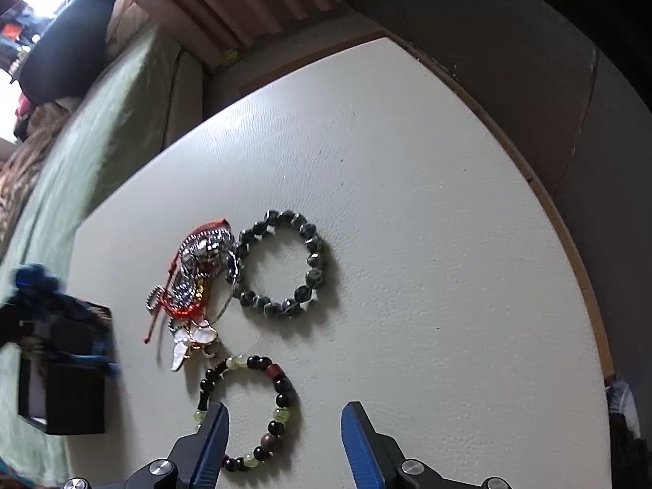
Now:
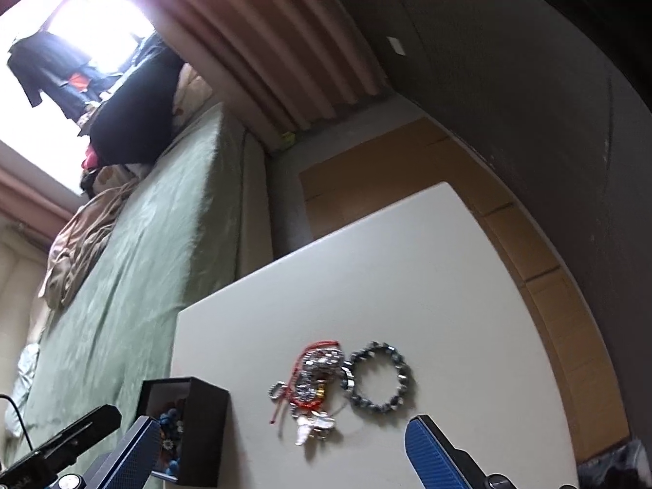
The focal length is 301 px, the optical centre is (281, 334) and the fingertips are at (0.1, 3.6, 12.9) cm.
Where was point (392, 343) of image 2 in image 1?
[302, 210]
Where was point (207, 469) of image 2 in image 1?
[86, 411]
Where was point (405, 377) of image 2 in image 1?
[318, 255]
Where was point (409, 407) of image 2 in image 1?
[329, 305]
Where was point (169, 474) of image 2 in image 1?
[42, 418]
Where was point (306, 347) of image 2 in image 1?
[190, 233]
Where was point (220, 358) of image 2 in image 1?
[110, 271]
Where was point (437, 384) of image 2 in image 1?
[370, 265]
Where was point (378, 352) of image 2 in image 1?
[281, 225]
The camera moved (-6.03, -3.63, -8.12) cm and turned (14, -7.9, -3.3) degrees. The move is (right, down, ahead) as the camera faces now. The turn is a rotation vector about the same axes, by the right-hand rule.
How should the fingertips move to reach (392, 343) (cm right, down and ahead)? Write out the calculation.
Match in image 1: (302, 210)
Lens distortion: too large to triangulate
Depth ≈ 25.2 cm
Right of the camera ≈ 9.8 cm
Down from the camera ≈ 0.8 cm
Offset = (right, down, depth) - fingertips = (9.8, 0.8, 25.2) - (0.1, 3.6, 12.9) = (9.7, -2.8, 12.3) cm
If I closed now, would that point be between the fingertips? no
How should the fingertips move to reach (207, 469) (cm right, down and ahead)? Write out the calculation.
Match in image 1: (86, 411)
Lens distortion: too large to triangulate
Depth ≈ 28.9 cm
Right of the camera ≈ -7.9 cm
Down from the camera ≈ 14.3 cm
Offset = (right, down, depth) - fingertips = (-7.9, 14.3, 28.9) - (0.1, 3.6, 12.9) = (-8.0, 10.7, 16.0) cm
If I closed now, would that point be between the fingertips? no
